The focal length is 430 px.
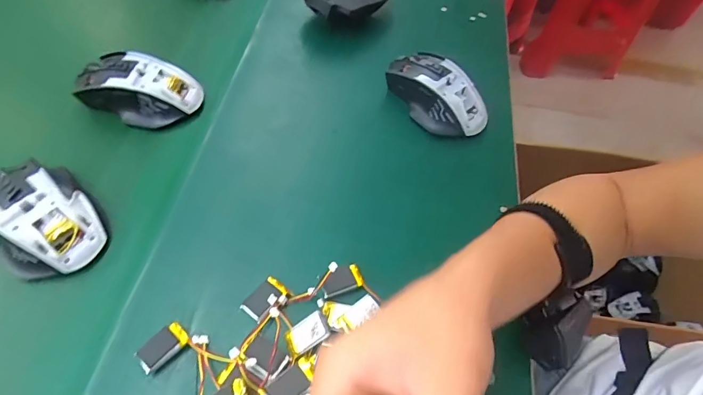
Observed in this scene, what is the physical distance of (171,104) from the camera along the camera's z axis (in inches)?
15.81

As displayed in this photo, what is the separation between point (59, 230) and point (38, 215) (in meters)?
0.018

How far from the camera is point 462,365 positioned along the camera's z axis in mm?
180

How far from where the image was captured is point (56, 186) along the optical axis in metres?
0.326

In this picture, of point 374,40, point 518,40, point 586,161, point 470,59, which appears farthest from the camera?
point 518,40

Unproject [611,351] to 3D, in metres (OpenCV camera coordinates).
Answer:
(0.253, 0.149, 0.414)

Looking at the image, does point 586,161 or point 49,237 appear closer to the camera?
point 49,237

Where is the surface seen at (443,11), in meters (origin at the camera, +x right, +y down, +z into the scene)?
(0.117, -0.237, 0.544)

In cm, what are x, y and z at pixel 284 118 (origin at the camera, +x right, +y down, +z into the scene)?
(-6.5, -7.6, 41.2)

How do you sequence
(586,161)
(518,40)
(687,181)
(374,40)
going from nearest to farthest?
1. (687,181)
2. (374,40)
3. (586,161)
4. (518,40)

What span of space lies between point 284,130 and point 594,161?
2.501 feet

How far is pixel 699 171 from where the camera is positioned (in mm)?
298

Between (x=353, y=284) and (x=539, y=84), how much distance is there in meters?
1.665

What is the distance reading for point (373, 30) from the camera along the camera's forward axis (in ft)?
1.671

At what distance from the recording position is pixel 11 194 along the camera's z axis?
0.315m

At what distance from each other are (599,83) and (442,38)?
4.814ft

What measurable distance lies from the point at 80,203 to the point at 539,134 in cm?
172.3

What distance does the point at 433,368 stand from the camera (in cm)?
17.9

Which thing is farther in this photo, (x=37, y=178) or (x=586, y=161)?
(x=586, y=161)

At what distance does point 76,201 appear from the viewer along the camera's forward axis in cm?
33.3

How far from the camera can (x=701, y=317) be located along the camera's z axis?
37.43 inches

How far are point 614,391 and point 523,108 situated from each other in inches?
57.10

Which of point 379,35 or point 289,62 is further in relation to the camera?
point 379,35
